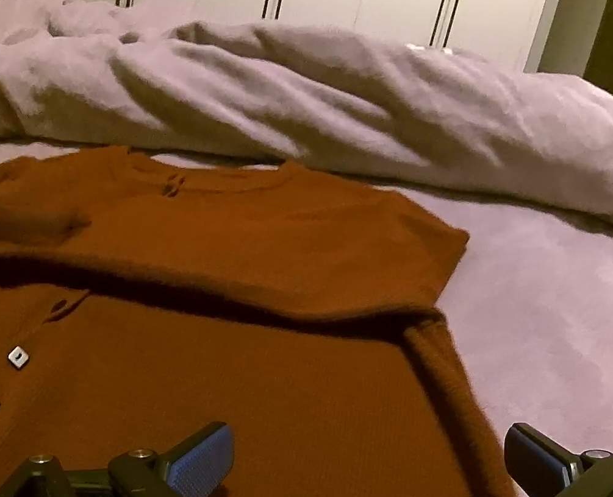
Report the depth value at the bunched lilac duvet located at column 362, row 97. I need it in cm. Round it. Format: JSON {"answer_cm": 46}
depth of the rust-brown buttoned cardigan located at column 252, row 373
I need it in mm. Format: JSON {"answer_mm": 205}
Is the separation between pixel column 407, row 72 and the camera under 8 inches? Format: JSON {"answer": false}
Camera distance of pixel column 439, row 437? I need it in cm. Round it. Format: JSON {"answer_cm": 18}
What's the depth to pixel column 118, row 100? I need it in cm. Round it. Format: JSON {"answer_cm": 47}
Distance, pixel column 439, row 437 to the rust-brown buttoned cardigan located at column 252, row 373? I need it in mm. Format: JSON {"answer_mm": 91}
